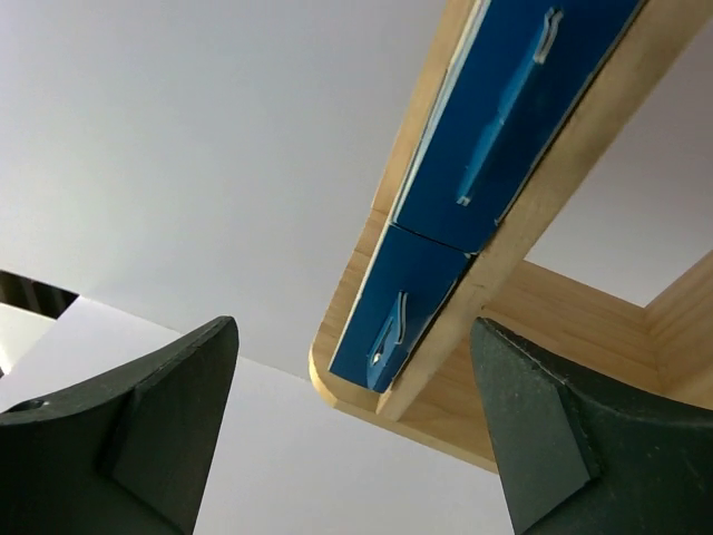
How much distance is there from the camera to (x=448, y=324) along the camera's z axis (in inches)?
7.72

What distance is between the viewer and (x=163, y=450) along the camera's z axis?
9.5cm

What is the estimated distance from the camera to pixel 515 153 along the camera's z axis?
132mm

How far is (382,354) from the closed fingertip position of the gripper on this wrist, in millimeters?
62

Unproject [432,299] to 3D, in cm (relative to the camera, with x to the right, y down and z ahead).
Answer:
(3.3, 1.4, 18.4)

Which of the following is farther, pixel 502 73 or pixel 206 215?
pixel 206 215

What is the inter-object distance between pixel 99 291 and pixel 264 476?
437 millimetres

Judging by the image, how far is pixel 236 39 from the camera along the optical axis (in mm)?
431

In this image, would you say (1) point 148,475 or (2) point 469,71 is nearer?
(1) point 148,475

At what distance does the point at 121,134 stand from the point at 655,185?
0.609 m

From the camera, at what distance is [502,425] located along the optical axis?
115 millimetres

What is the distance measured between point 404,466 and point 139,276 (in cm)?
54.9

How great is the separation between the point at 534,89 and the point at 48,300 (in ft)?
9.515

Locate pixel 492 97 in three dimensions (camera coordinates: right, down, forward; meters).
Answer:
(0.039, -0.048, 0.124)

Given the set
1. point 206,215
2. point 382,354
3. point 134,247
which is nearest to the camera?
point 382,354

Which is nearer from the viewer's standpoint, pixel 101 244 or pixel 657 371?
pixel 657 371

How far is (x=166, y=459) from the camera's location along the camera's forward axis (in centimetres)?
9.6

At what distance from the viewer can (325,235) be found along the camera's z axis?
575 millimetres

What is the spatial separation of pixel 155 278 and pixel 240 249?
0.193 m

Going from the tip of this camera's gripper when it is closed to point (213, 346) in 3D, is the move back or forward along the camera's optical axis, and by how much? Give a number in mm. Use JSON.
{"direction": "back", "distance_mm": 22}

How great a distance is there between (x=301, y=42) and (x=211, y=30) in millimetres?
95

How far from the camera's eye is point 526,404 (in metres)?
0.099

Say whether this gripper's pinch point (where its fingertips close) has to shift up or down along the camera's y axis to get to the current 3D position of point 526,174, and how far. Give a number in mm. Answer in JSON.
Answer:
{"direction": "up", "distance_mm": 48}

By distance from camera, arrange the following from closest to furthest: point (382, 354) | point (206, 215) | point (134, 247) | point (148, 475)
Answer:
point (148, 475)
point (382, 354)
point (206, 215)
point (134, 247)

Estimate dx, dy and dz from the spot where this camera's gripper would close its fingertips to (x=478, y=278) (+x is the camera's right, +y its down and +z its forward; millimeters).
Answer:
(52, -14, 25)

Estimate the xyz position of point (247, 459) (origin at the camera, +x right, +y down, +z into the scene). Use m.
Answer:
(-0.167, 0.304, 0.684)

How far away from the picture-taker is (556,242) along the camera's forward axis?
50.4 centimetres
